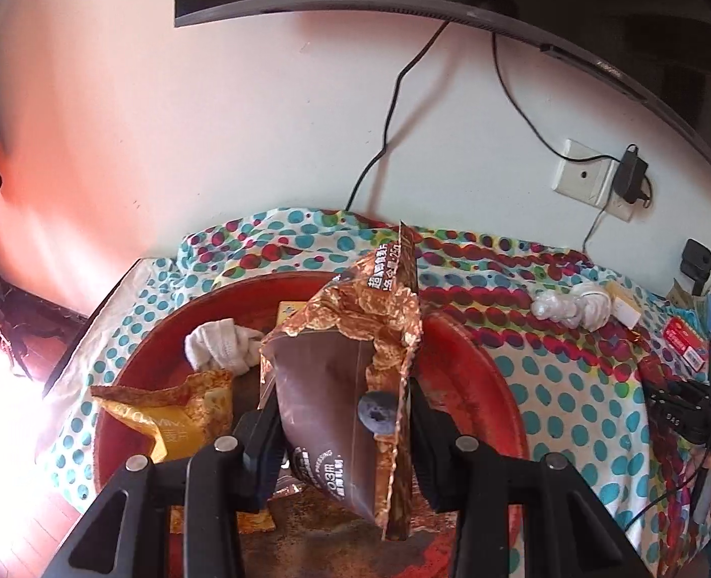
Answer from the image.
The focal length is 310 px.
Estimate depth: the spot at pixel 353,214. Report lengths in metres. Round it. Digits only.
0.44
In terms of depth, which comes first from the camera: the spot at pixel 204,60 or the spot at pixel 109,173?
spot at pixel 204,60
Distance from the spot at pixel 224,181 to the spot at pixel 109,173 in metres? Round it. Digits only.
0.30
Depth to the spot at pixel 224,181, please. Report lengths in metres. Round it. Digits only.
0.45
